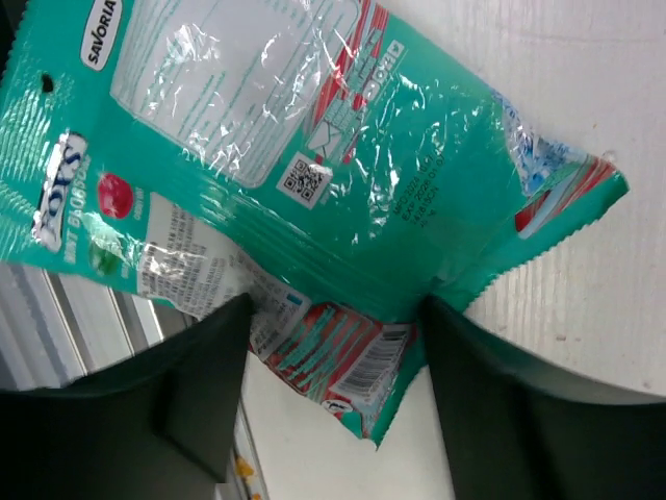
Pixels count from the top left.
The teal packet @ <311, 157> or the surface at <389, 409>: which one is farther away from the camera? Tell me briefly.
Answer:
The surface at <389, 409> is deeper.
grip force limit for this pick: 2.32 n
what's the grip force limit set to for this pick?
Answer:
2.32 n
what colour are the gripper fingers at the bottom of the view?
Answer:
black
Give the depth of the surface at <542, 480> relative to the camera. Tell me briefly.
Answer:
It's about 0.07 m away.
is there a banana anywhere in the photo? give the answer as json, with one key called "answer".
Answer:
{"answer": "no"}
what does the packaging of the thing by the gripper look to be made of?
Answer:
it looks like thin, shiny plastic film.
